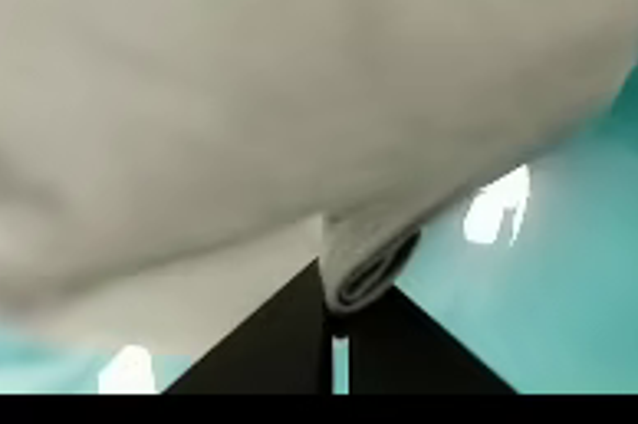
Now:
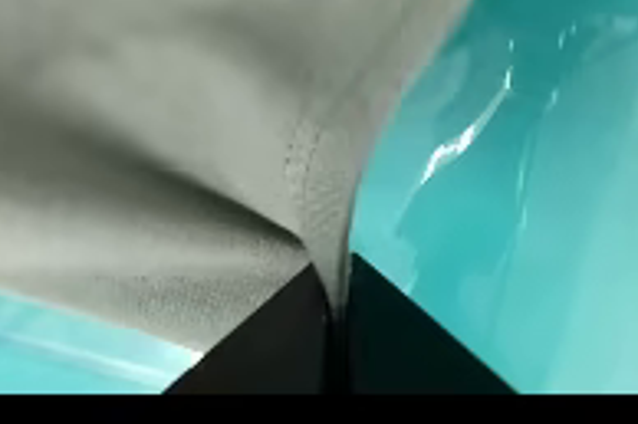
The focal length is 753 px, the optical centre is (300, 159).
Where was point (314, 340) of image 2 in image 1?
on the gripper
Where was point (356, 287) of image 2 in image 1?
on the gripper
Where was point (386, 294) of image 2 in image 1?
on the gripper
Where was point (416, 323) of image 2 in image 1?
on the gripper
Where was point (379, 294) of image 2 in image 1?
on the gripper
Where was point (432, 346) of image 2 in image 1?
on the gripper
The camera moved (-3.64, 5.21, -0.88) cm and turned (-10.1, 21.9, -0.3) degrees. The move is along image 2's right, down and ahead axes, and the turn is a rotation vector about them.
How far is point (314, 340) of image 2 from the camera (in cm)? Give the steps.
Match in image 1: it moves with the camera, so can't triangulate
Depth by eye ≈ 12.3 cm
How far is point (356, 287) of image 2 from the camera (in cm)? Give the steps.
Match in image 1: it moves with the camera, so can't triangulate
Depth by eye ≈ 14.7 cm
